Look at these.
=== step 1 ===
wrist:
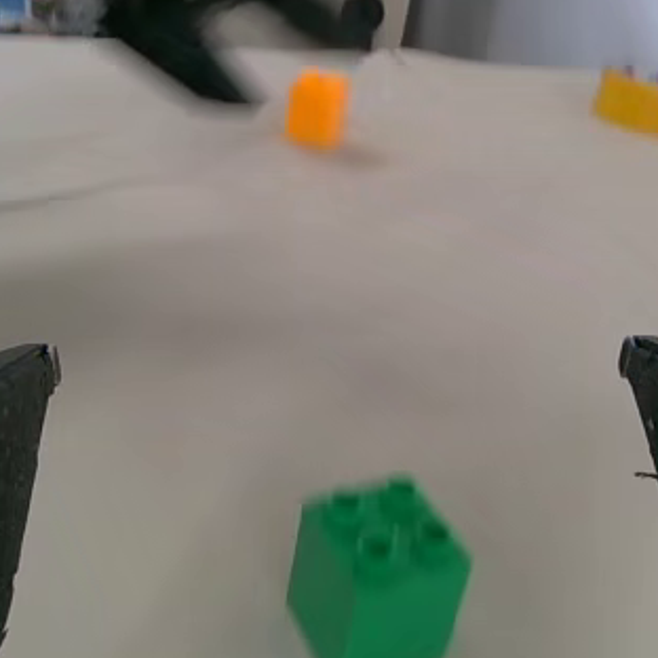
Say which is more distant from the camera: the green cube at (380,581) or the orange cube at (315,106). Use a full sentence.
In this photo, of the green cube at (380,581) and the orange cube at (315,106), the more distant one is the orange cube.

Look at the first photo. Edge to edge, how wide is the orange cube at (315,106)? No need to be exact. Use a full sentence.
The span of the orange cube at (315,106) from edge to edge is 39 mm.

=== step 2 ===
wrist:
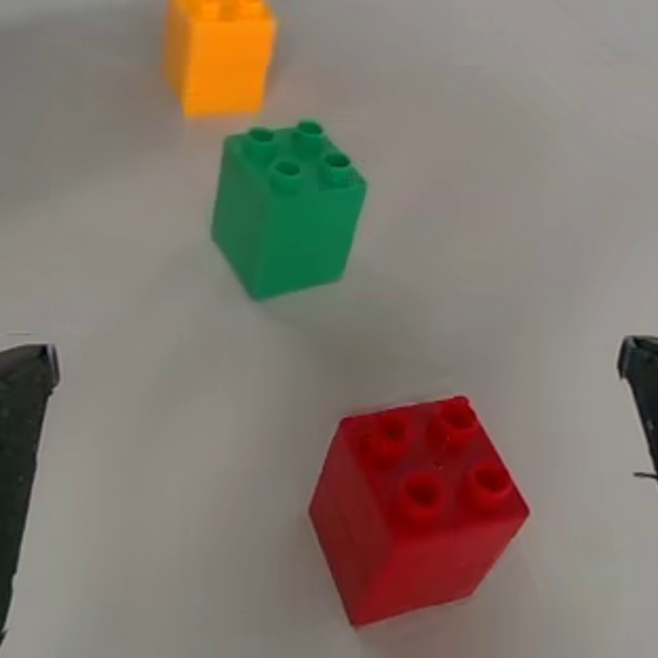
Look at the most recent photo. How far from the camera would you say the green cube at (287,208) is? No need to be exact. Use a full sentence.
The camera's distance to the green cube at (287,208) comes out to 226 mm.

